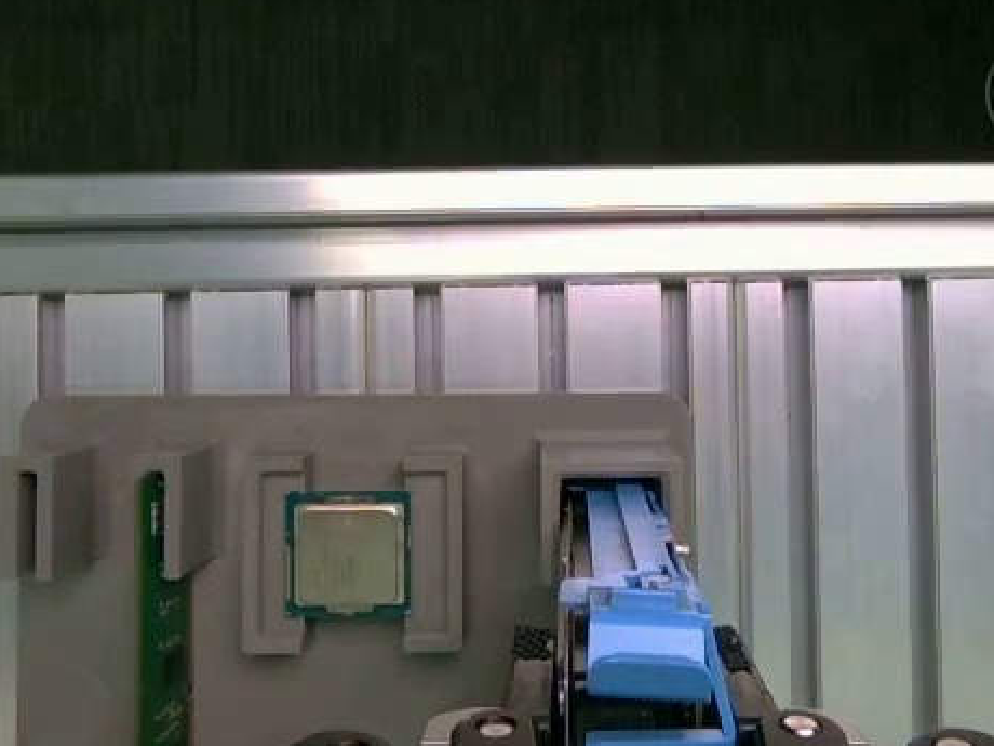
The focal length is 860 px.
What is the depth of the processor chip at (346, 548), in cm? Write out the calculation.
True span ≈ 3.6 cm
Opposite edges: (346, 494), (346, 617)
Span in the image = 617 - 494 = 123 px
Distance from the camera = focal length * true span / span in the image = 860 * 3.6 / 123 = 25.2 cm
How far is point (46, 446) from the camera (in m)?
0.257
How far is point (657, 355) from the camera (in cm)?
27.5
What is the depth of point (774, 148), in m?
1.109
